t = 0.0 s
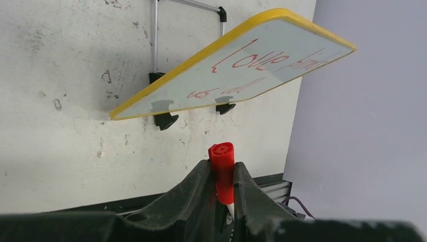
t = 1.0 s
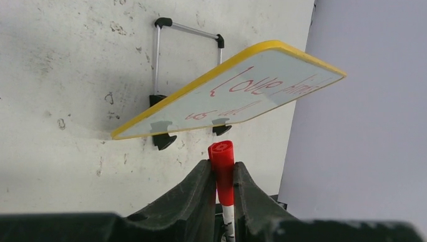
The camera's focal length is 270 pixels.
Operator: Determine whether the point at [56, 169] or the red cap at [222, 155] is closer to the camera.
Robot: red cap at [222, 155]
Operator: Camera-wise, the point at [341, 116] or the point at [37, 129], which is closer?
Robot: point at [37, 129]
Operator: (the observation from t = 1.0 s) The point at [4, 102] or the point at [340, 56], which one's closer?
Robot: point at [4, 102]
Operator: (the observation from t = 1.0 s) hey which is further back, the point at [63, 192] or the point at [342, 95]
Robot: point at [342, 95]
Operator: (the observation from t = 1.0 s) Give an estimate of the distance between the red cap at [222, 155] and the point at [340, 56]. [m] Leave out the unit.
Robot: 0.880
